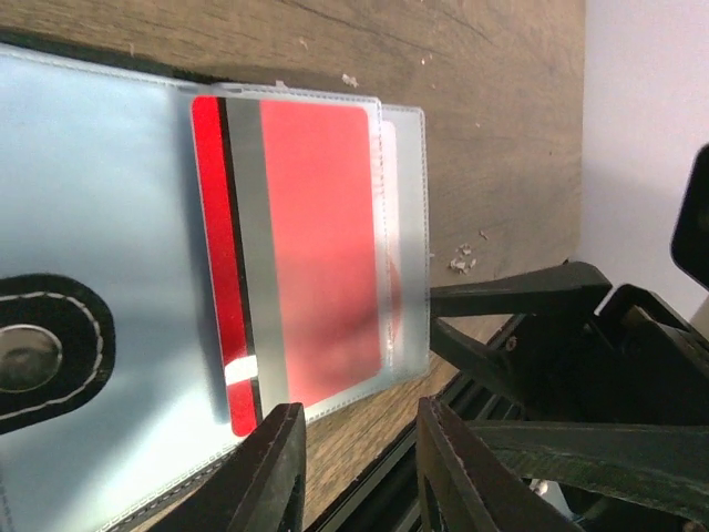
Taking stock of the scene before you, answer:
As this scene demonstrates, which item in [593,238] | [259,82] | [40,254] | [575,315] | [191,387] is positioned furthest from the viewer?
[593,238]

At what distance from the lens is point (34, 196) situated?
76mm

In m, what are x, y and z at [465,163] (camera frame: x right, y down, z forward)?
(0.061, -0.061, 0.249)

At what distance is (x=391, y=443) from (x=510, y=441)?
10.9cm

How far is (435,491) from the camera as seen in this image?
77mm

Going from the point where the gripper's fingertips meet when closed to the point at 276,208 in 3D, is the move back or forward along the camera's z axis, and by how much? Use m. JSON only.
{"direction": "forward", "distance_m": 0.018}

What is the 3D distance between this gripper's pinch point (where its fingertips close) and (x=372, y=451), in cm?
10.4

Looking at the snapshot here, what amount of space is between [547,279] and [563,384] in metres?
0.05

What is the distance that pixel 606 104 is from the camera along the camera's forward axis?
54.4 cm

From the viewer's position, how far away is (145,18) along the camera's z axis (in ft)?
0.32

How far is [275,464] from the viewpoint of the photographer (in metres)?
0.07

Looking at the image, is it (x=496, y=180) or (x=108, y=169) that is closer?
(x=108, y=169)

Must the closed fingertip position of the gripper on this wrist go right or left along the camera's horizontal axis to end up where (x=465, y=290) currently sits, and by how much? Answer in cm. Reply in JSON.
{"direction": "right", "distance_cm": 3.9}

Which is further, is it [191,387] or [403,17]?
[403,17]

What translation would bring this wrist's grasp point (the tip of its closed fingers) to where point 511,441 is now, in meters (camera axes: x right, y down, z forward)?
(0.036, 0.006, 0.008)

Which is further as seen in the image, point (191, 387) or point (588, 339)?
point (588, 339)

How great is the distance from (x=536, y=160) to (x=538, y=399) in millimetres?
248

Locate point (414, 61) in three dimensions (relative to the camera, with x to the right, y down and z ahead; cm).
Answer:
(2.5, -9.5, 19.6)

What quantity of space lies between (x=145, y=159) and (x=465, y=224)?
195mm

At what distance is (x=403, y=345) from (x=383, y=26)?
0.13 meters

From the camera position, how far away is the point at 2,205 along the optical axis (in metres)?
0.07

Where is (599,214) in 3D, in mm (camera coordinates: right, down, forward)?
(324, -74, 579)

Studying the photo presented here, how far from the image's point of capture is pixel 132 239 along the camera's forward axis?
91 millimetres

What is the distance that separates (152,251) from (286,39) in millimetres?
80

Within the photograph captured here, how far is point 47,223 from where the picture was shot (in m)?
0.08

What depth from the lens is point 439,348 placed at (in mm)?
170

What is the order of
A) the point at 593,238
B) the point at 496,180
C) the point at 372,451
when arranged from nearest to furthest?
the point at 372,451 < the point at 496,180 < the point at 593,238
